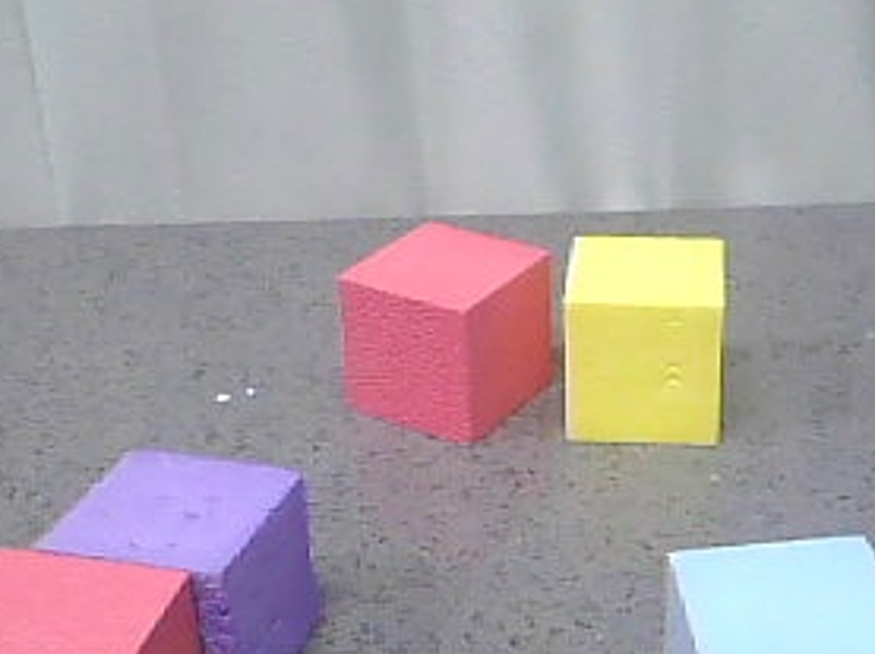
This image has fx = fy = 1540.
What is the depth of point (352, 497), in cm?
57.6
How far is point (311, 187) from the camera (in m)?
0.791
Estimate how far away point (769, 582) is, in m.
0.432
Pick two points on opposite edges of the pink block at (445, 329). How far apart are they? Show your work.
Physical size ≈ 8.8 cm
Endpoints: (445, 225), (445, 437)
Size in pixels = 437 - 225 = 212 px
